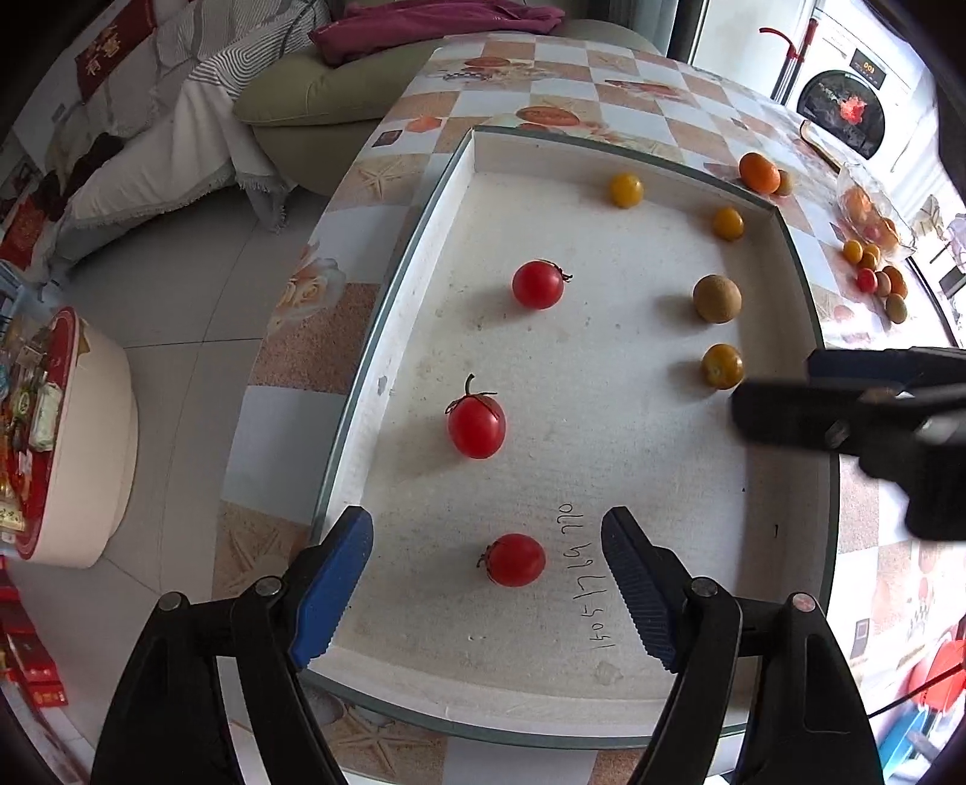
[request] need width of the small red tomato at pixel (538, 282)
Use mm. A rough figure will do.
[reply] 23
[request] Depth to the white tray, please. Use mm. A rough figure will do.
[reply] 153
